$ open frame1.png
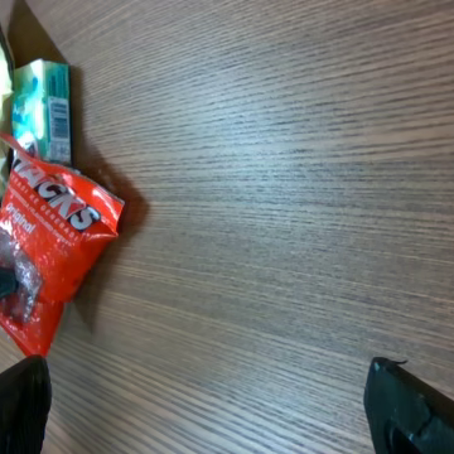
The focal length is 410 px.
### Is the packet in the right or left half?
left

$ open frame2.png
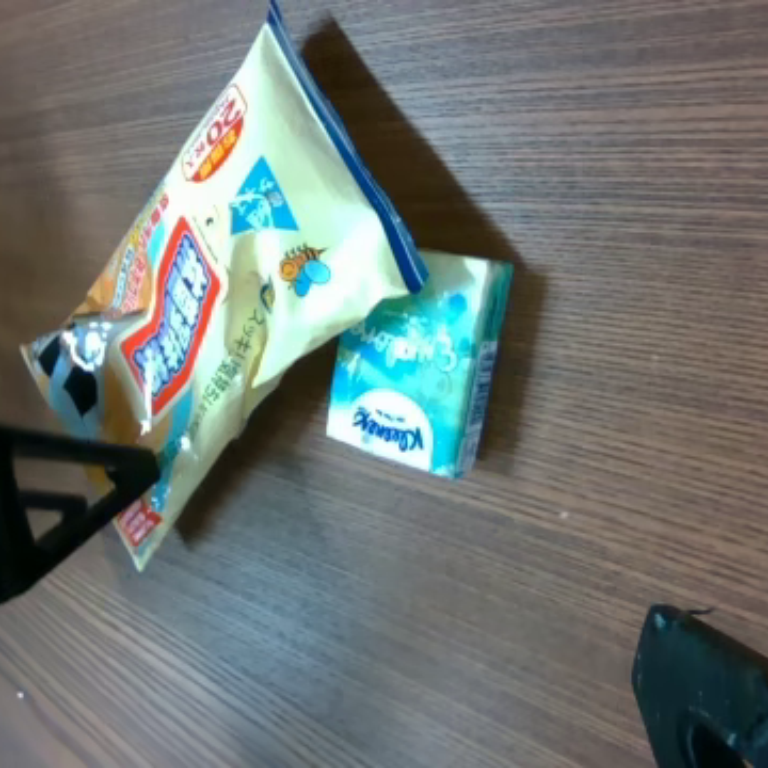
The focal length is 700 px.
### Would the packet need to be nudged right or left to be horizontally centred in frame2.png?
right

